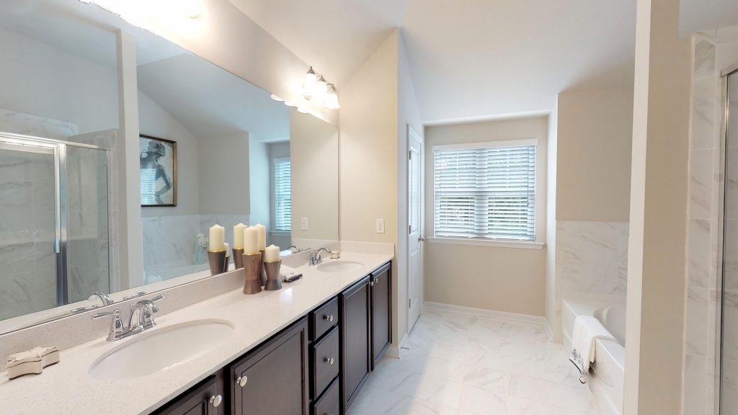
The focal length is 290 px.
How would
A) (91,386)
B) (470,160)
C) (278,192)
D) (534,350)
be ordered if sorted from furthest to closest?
(470,160) > (534,350) > (278,192) > (91,386)

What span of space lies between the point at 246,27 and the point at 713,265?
8.38 feet

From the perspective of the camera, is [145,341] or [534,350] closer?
[145,341]

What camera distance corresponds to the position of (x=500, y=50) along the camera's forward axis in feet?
7.88

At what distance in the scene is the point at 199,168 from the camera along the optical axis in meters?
1.51

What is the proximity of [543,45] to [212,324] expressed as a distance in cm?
289

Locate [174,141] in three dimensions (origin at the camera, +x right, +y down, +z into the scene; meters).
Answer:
(-0.93, -0.32, 1.40)

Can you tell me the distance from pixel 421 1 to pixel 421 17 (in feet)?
0.42

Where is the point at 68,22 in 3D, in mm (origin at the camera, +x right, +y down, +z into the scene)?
(-1070, -659, 1041)

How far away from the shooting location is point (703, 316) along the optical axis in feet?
3.80

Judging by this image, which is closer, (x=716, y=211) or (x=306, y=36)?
(x=716, y=211)

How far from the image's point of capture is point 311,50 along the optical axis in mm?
2223

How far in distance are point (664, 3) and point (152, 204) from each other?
228cm

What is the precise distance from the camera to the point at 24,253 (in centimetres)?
93

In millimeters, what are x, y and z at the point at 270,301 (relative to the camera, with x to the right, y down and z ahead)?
(-481, 460, 1428)

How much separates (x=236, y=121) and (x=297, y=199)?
28.0 inches

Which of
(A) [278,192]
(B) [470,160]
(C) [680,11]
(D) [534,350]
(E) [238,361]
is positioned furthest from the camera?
(B) [470,160]

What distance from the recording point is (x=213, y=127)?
1595 millimetres

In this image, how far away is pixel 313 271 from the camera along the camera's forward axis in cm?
207

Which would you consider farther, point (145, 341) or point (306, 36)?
point (306, 36)

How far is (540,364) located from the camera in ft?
8.04

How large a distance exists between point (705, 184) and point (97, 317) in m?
2.33

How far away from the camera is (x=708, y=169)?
114cm
